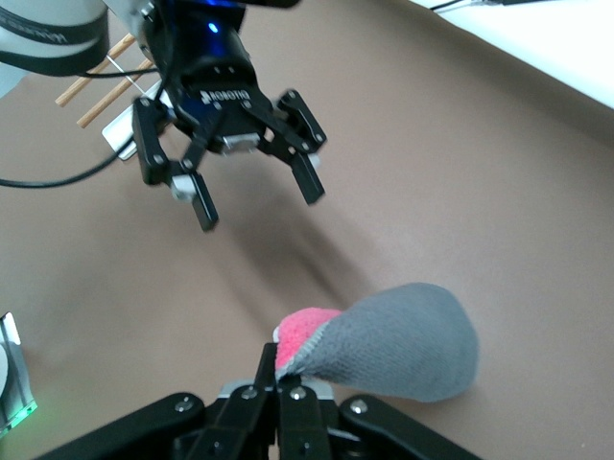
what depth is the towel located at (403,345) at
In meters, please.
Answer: 0.176 m
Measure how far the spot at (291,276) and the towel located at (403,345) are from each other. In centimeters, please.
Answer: 38.1 cm
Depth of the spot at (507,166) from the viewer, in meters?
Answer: 0.524 m
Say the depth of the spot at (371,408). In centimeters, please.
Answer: 10.8 cm
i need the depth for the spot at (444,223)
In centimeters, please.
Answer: 51.7 cm
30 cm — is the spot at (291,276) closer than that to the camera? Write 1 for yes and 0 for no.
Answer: 0
